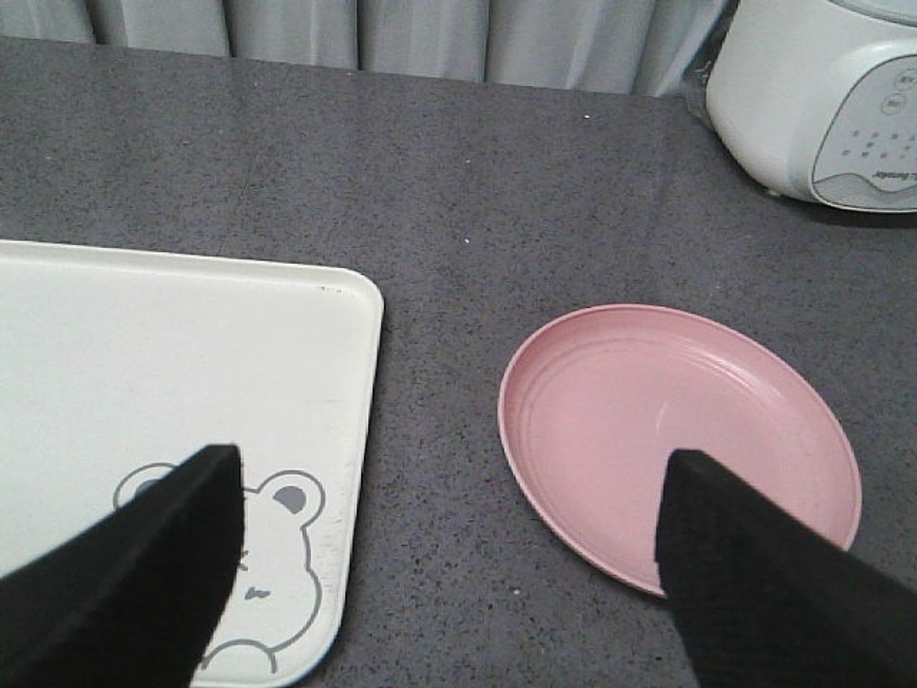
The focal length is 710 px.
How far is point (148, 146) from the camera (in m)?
0.591
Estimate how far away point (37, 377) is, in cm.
40.9
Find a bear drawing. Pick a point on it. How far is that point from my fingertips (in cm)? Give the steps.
Where the fingertips would meet: pixel (455, 498), depth ≈ 12.0 cm
Bear drawing: pixel (275, 601), depth ≈ 33.1 cm
Ahead = object depth - fingertip depth = 33.1 - 12.0 = 21.1 cm
Right of the fingertips ≈ -8.3 cm
Down from the fingertips ≈ 10.0 cm
Distance = √(ahead² + right² + down²) = √(21.1² + (-8.3)² + 10.0²) = 24.8 cm
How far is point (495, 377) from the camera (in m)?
0.445
